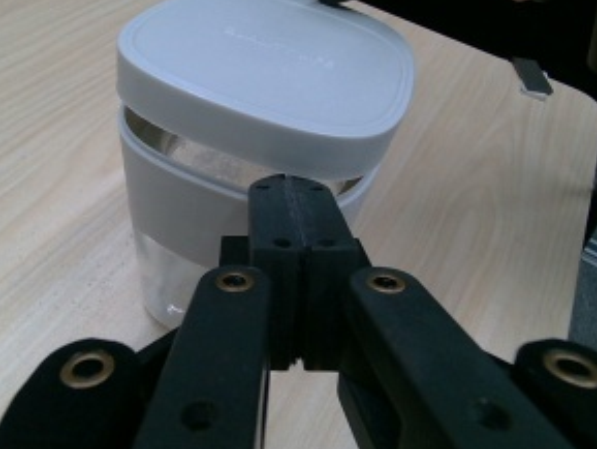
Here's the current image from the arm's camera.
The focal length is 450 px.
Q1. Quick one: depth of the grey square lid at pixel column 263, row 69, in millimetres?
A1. 129 millimetres

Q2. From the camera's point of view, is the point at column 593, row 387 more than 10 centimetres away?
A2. no

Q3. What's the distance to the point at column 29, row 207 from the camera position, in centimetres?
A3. 21.2 centimetres

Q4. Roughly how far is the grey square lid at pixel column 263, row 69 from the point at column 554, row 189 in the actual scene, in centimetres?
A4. 24.2 centimetres

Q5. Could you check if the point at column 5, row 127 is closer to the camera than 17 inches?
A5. yes

